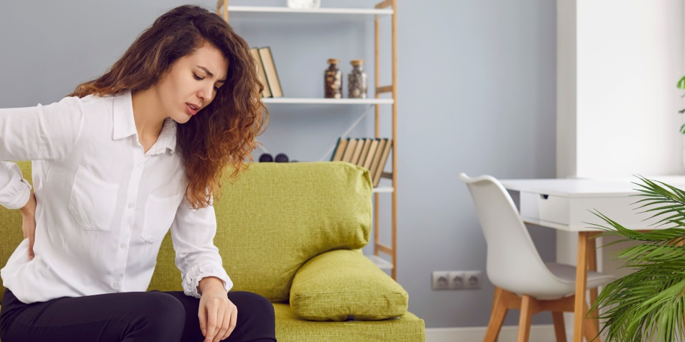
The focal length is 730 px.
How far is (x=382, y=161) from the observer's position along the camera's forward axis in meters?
2.82

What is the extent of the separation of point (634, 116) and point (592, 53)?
0.32 m

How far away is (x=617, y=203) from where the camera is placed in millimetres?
2191

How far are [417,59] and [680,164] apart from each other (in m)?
1.20

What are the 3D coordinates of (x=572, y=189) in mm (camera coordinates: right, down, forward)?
(718, 57, 2302)

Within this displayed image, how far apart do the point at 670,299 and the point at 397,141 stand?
172 centimetres

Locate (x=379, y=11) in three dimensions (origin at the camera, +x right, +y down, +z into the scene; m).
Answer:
(0.14, -0.62, 2.82)

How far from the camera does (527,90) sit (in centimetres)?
320

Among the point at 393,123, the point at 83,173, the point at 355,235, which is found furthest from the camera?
the point at 393,123

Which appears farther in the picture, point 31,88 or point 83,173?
point 31,88

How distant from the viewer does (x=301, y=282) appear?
6.03ft

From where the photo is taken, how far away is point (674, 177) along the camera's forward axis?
2.96 metres

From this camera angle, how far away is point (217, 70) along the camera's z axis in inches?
59.5

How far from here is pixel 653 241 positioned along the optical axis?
1.71 metres

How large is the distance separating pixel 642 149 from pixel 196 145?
2.18 m

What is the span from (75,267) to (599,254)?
2125 millimetres

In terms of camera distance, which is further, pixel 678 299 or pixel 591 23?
pixel 591 23

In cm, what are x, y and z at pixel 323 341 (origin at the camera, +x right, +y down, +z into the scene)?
(-4, 39, 168)

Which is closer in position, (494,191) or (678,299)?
(678,299)

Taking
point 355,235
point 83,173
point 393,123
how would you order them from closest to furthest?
point 83,173 → point 355,235 → point 393,123

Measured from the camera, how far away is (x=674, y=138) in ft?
10.3

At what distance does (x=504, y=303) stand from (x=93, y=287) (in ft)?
4.81

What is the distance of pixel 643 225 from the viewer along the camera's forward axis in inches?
86.6
